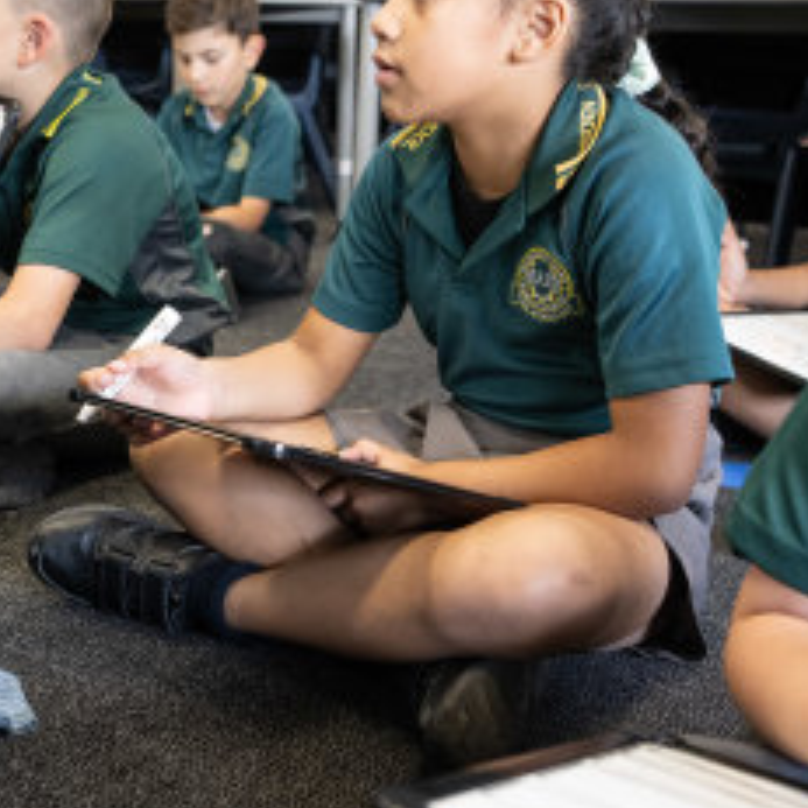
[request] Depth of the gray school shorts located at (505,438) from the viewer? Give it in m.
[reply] 1.26 m
